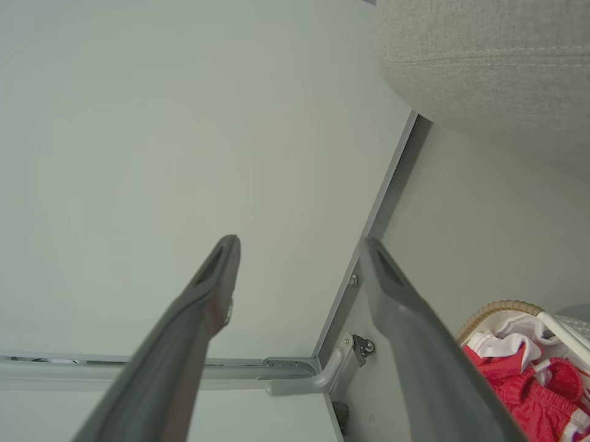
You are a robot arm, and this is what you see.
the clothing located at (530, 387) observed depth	31.9 centimeters
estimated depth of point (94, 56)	51.0 centimeters
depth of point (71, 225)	62.4 centimeters
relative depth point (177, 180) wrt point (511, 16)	46.9 centimeters
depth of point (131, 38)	51.3 centimeters
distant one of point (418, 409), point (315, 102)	point (315, 102)
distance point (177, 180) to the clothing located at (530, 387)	65.6 centimeters
